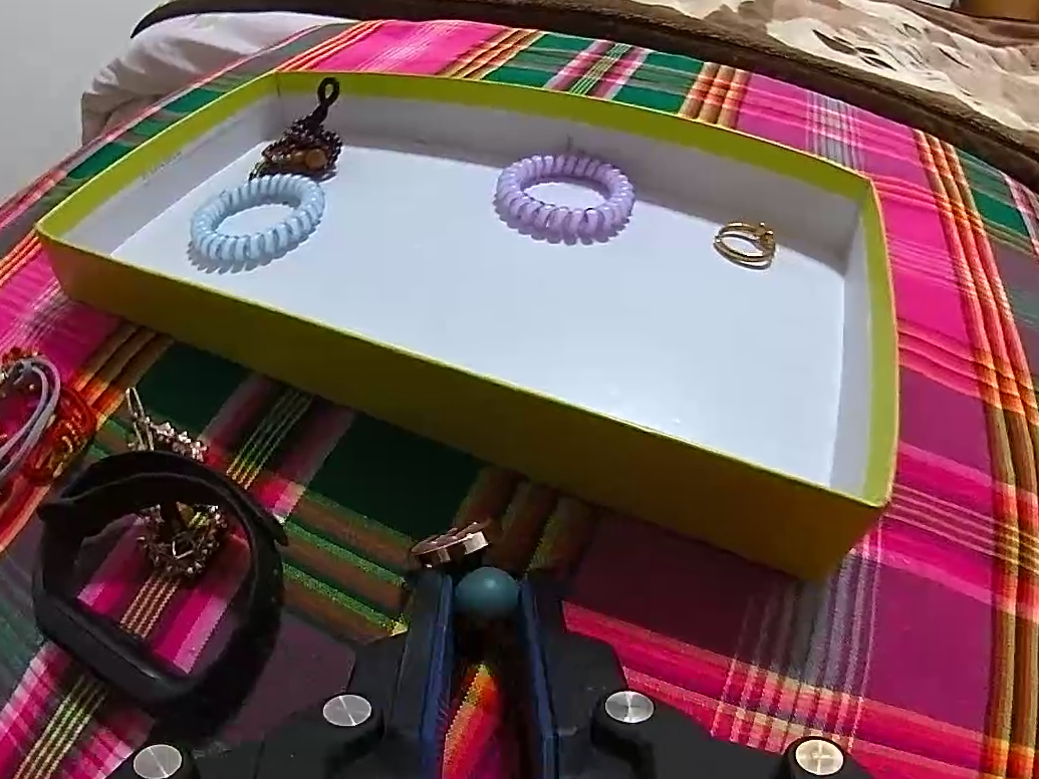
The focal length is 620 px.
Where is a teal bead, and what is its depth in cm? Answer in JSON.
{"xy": [486, 592], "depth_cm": 11.6}
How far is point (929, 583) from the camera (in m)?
0.121
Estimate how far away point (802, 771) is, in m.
0.061
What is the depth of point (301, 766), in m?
0.065
